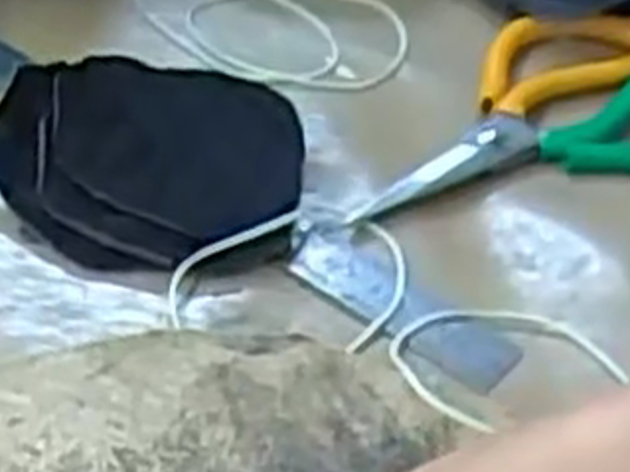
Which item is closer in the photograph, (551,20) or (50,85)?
(50,85)

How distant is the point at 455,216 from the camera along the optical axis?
492mm

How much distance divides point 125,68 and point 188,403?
15.7cm

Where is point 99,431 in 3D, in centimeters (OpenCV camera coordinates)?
(-5.7, 5.2, 36.9)

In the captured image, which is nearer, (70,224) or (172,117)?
(70,224)

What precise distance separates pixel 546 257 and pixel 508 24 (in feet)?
0.428

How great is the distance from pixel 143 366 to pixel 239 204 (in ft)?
0.288

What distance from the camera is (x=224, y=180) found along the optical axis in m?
0.466

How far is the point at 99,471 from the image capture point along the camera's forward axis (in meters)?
0.359

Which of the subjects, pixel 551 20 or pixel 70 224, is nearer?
pixel 70 224

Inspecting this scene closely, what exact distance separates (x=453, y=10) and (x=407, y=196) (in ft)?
0.454

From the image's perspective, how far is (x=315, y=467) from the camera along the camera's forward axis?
0.374m

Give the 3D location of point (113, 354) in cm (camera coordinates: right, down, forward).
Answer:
(-5.6, 3.3, 38.9)

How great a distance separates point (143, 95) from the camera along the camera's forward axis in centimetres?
48.7

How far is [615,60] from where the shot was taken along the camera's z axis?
0.577m

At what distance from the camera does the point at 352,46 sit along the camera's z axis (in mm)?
562

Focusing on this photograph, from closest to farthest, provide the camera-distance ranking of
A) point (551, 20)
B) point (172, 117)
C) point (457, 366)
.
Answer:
point (457, 366) < point (172, 117) < point (551, 20)

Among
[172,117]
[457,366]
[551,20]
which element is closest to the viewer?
[457,366]

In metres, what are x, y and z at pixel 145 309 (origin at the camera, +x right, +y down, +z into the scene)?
(-0.052, 0.023, 0.432)

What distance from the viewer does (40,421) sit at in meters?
0.367

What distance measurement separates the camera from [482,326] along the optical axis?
45.0 centimetres

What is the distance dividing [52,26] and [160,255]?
5.30 inches

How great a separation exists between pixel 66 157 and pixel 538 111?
185mm
